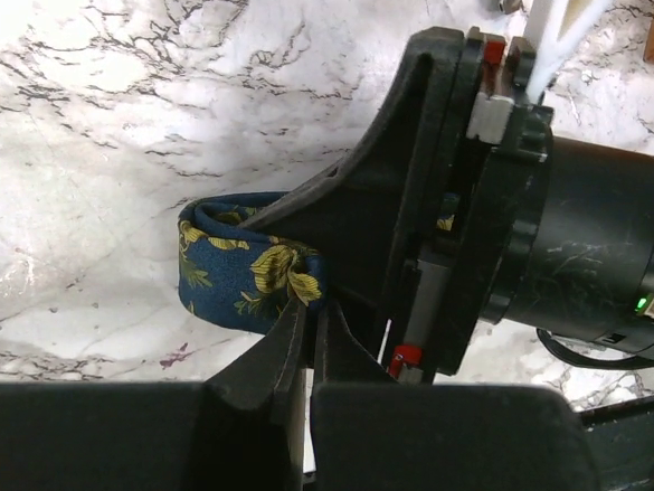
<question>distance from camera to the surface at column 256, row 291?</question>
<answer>Around 0.149 metres.</answer>
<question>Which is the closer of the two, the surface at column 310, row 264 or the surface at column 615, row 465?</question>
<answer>I'd say the surface at column 310, row 264.</answer>
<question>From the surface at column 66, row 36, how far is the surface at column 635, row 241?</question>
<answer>It's about 0.185 metres.</answer>
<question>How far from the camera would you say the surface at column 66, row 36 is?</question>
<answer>It's roughly 0.152 metres from the lens.</answer>
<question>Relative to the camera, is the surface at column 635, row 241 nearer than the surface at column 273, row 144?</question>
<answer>Yes</answer>
